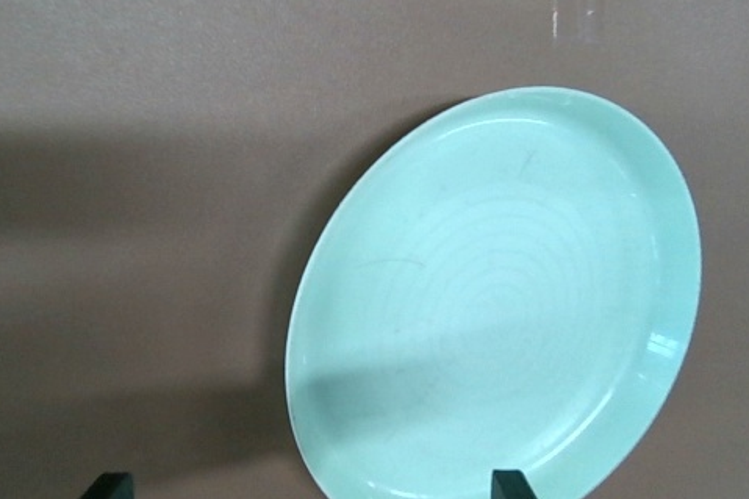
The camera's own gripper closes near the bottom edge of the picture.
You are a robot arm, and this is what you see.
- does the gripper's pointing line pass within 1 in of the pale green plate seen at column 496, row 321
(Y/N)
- N.
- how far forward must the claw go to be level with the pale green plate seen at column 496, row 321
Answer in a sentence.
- The remaining forward travel before the fingers are even with the pale green plate seen at column 496, row 321 is 8.5 cm.
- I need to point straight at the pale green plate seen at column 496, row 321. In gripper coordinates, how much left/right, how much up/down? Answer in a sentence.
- In the gripper frame, pointing the fingers straight at the pale green plate seen at column 496, row 321 calls for a shift of 6.9 cm to the right and 2.8 cm up.
